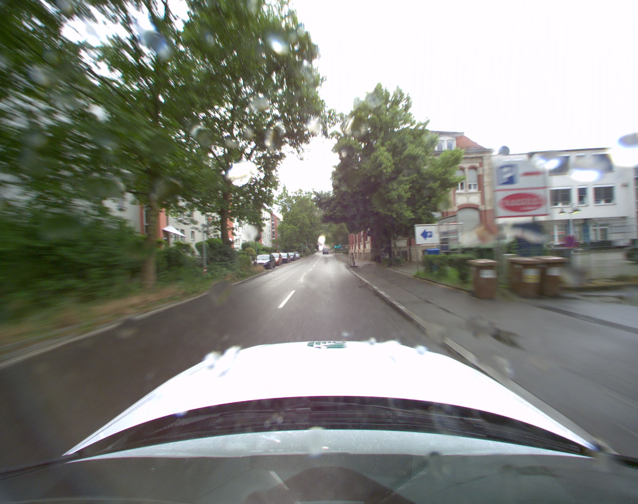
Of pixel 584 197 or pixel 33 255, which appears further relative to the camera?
pixel 584 197

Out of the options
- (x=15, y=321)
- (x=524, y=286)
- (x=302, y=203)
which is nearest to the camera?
(x=15, y=321)

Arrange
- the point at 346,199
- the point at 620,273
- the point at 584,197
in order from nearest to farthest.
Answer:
1. the point at 620,273
2. the point at 346,199
3. the point at 584,197

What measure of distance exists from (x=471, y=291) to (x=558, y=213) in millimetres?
25197

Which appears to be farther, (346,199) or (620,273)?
(346,199)

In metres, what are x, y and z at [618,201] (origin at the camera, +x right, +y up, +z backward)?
(28.75, 4.76, -23.24)

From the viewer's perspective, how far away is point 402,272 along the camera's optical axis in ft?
47.1

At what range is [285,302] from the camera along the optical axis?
7.37 metres

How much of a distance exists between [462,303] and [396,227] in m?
14.5

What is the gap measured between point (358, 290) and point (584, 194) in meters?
28.6

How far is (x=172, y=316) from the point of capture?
6.20 meters

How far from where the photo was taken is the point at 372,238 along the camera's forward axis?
75.9 feet

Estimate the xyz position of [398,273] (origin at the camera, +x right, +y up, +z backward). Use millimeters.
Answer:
(4262, -1304, -13542)

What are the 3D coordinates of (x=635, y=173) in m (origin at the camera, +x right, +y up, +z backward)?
(32.12, 7.83, -24.56)

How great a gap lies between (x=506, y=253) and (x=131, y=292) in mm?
12750

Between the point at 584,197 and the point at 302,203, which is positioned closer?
the point at 584,197

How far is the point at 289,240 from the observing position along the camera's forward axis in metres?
59.1

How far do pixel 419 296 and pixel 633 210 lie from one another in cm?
3135

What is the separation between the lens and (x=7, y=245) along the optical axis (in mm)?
4677

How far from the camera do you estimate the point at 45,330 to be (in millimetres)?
4412

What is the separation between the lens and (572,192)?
76.7 feet

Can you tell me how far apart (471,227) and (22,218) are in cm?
2804

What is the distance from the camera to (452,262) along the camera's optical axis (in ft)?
27.2
